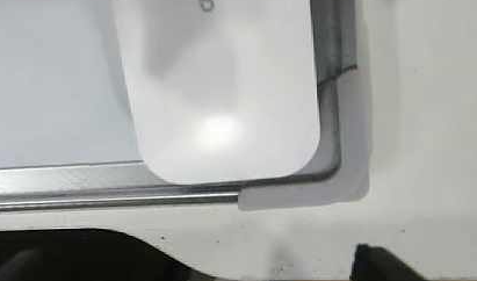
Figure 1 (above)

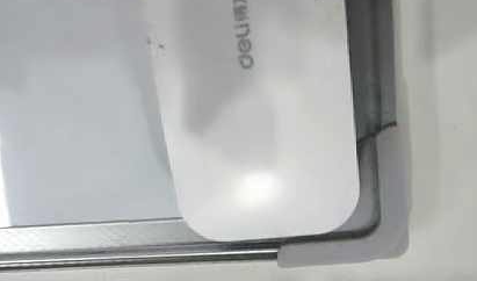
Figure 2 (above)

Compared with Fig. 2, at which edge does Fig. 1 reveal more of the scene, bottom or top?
Bottom
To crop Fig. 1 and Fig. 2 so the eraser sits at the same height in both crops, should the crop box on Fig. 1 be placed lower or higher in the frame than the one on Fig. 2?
Higher
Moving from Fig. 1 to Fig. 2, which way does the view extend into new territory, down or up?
Up
